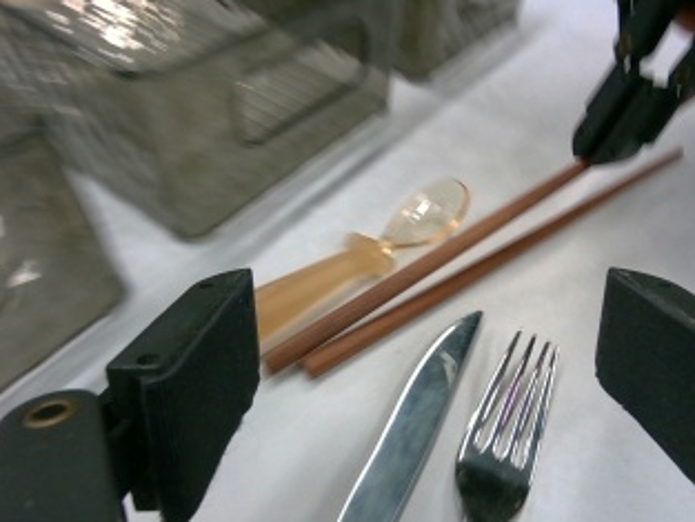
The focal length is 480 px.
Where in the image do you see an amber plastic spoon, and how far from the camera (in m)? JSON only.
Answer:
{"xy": [365, 263], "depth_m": 0.196}

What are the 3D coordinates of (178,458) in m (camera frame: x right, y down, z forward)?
(-0.023, 0.027, 0.068)

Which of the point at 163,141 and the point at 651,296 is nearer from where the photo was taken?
the point at 651,296

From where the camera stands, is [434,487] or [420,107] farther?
[420,107]

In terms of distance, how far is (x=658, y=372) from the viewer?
77 millimetres

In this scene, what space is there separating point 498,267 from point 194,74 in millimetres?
140

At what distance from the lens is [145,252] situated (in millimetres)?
207

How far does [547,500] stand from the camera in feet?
0.472

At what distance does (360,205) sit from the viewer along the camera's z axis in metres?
0.230

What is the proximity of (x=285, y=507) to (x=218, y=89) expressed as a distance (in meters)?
0.139

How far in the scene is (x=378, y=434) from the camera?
0.518ft

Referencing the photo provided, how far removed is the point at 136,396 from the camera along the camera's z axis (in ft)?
0.214

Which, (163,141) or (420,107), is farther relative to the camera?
(420,107)

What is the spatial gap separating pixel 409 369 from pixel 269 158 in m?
0.111

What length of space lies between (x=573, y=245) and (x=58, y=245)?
0.204m

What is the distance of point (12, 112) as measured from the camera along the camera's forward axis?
140 millimetres

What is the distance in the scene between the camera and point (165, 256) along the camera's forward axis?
0.675 feet

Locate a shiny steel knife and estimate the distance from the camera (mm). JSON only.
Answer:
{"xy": [416, 423], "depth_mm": 158}

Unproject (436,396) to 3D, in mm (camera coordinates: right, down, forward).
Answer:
(31, 47, 165)
